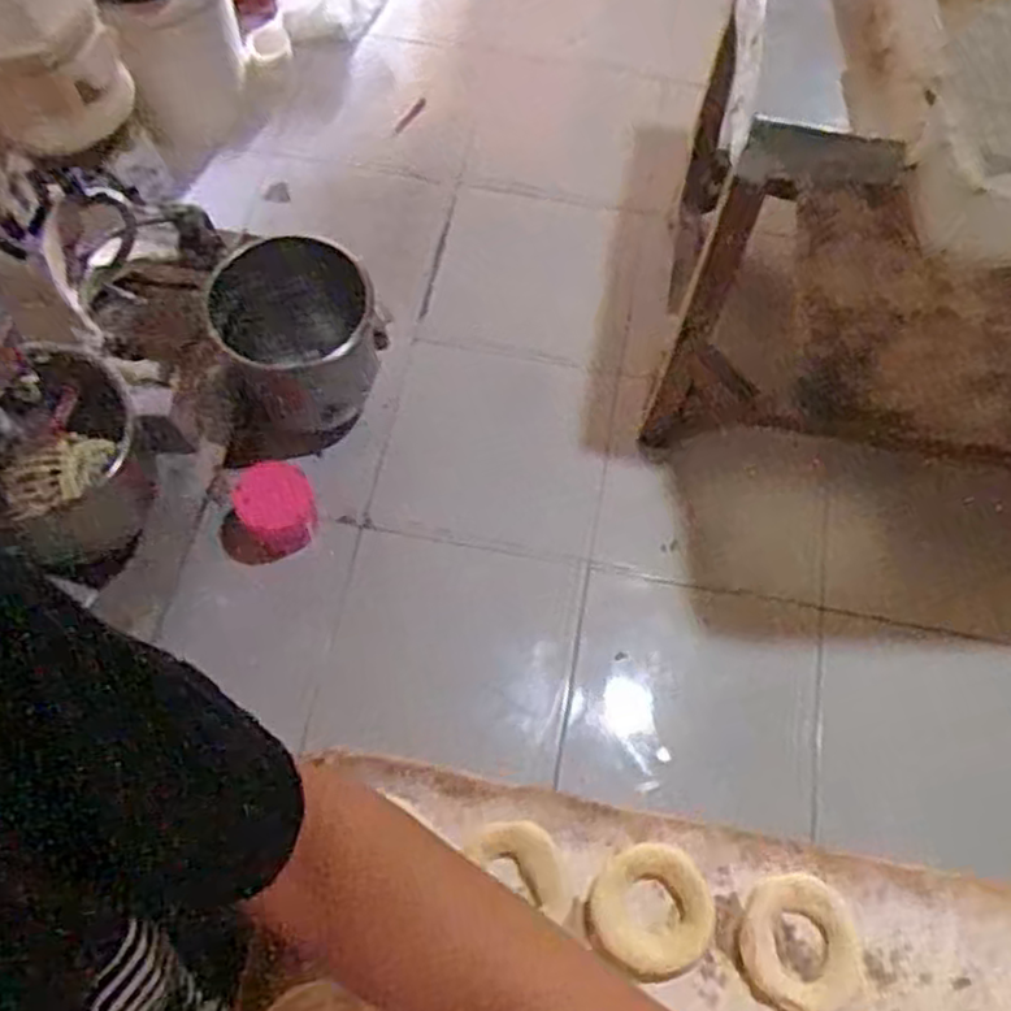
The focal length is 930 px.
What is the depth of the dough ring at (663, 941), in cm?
49.4
